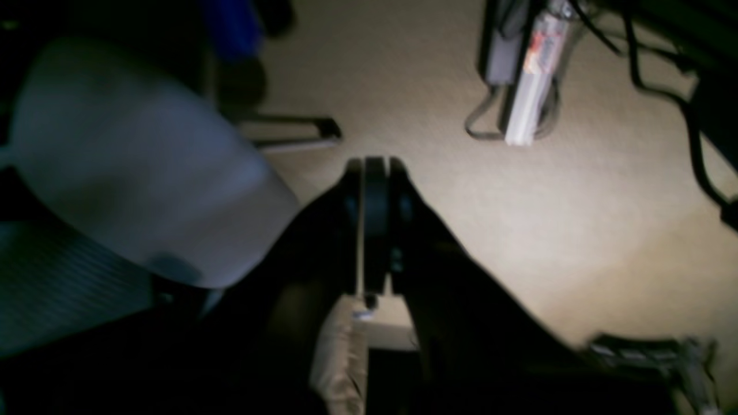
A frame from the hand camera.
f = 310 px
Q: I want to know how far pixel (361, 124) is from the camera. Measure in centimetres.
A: 25.6 centimetres.
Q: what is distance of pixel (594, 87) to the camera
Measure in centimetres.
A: 21.8 centimetres.
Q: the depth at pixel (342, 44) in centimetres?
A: 21.6 centimetres.
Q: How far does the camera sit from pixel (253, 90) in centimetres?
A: 24.9 centimetres.
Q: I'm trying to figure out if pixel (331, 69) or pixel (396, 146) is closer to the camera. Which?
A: Pixel (331, 69).
